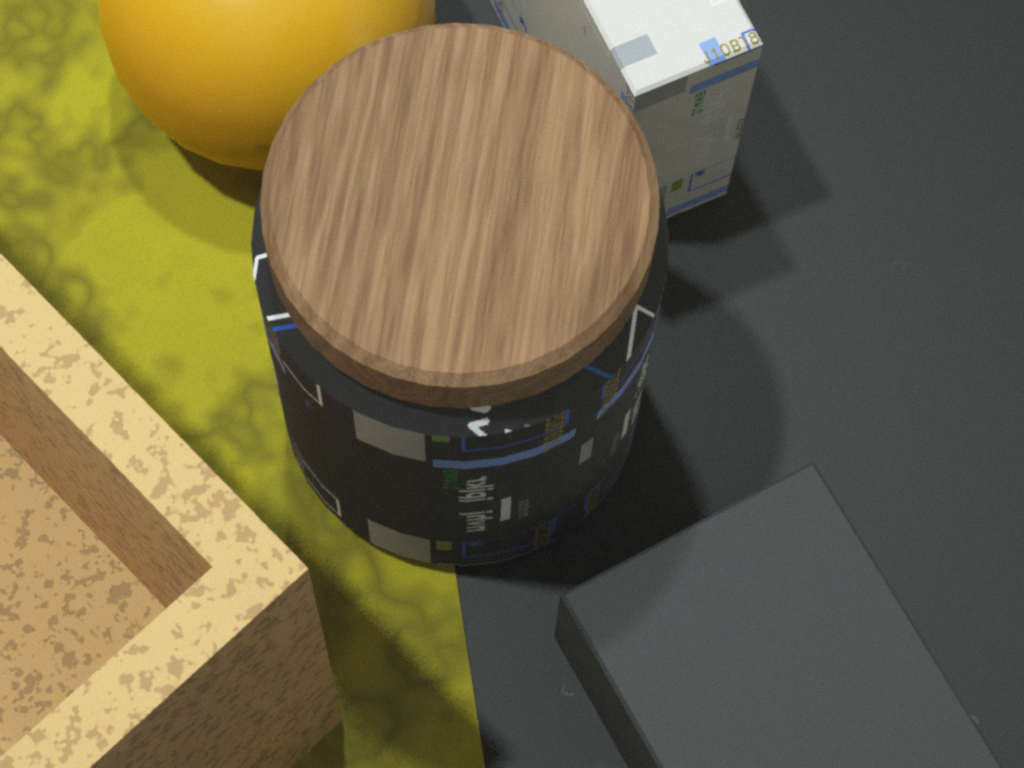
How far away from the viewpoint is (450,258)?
16.83 inches

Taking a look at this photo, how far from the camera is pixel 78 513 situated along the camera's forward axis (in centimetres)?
51.8

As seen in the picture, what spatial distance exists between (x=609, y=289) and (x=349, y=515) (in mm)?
109

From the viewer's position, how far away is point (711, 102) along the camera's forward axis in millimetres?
504

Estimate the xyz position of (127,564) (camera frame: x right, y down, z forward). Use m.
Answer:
(-0.083, 0.039, 0.513)

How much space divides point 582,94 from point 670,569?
10.5 cm

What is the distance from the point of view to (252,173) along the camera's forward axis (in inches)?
21.90

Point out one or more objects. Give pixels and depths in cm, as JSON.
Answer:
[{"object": "jar", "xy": [460, 288], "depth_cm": 42.5}]

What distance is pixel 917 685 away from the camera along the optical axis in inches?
18.90

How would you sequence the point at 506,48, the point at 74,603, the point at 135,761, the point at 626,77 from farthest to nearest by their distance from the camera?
the point at 74,603 → the point at 626,77 → the point at 506,48 → the point at 135,761

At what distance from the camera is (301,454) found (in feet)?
1.662

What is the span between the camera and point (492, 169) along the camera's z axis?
0.434 m

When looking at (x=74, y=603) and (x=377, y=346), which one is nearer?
(x=377, y=346)

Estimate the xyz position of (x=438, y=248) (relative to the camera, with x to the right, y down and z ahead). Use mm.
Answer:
(-13, -24, 428)

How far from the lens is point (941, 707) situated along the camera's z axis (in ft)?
1.570

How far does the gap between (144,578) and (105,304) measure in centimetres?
7.2

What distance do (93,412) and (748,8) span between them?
0.231 metres

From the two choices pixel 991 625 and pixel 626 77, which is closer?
pixel 626 77
